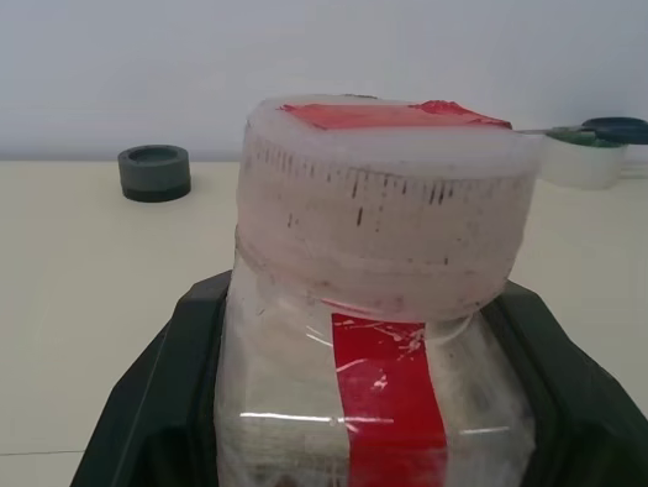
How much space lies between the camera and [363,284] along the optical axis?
62 mm

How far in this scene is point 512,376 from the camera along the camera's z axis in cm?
6.7

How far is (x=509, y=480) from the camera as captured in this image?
0.065 m

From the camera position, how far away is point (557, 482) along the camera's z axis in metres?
0.063

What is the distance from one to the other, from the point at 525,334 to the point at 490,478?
2.0 cm

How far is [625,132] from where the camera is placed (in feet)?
1.799

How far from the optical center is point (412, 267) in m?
0.061

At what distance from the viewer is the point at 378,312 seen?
0.064 meters

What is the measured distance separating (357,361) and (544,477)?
0.028 meters

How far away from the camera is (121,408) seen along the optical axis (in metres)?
0.062

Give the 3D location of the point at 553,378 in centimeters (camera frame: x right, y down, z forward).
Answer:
(3.0, 1.7, 6.4)

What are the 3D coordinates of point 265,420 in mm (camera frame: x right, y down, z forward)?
(-7, 21, 59)

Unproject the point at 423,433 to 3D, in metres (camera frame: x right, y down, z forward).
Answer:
(0.012, 0.023, 0.059)

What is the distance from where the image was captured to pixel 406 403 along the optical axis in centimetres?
6.1

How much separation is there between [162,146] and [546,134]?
41.7 centimetres

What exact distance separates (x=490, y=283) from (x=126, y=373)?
52 mm

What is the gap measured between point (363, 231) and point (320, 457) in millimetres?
28
